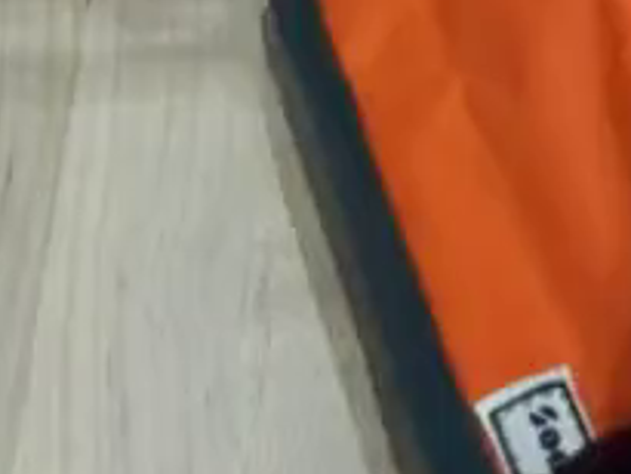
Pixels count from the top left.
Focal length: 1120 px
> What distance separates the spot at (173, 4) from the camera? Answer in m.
approx. 0.310 m
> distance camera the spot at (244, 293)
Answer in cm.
approx. 27.5 cm
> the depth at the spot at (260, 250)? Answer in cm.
approx. 28.0 cm
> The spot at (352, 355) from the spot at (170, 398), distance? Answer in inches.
approx. 1.7 in
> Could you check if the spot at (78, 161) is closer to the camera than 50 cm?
yep
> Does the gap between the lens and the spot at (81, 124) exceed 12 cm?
yep
